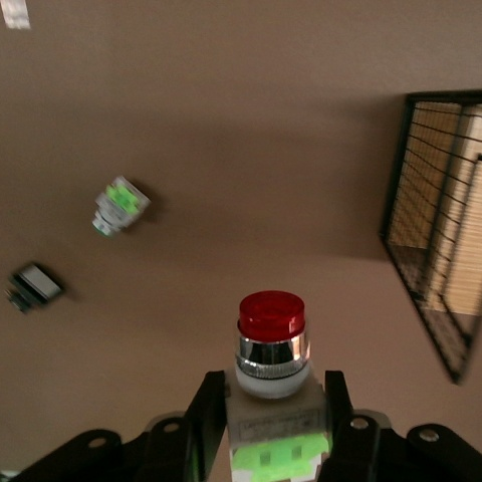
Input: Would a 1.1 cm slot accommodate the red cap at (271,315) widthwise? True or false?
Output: false
